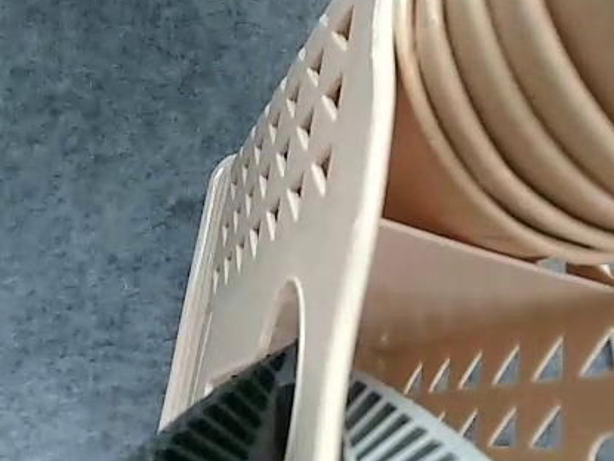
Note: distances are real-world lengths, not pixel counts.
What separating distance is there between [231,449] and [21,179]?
0.747 feet

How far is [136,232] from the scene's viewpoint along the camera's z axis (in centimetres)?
28.9

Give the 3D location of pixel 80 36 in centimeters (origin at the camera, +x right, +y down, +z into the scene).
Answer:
(-10.2, -8.7, 31.3)

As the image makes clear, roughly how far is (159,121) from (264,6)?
0.076 m

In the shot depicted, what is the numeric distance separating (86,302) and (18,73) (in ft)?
0.357

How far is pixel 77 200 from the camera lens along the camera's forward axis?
11.49 inches

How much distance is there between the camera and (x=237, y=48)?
12.46 inches

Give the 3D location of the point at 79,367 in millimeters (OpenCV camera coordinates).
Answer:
(-91, 55, 272)

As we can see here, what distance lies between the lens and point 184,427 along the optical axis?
4.11 inches

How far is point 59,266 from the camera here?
0.931ft

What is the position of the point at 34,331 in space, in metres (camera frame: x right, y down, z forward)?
(-0.110, 0.041, 0.276)

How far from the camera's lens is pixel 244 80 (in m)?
0.312

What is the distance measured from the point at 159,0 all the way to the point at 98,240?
0.117 meters

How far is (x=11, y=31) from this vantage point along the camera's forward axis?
31.3cm

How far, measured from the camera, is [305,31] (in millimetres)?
320

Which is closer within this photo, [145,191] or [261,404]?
[261,404]

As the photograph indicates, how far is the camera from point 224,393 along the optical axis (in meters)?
0.114

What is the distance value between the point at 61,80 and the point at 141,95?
3.5 cm

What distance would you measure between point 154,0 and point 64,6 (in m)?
0.040
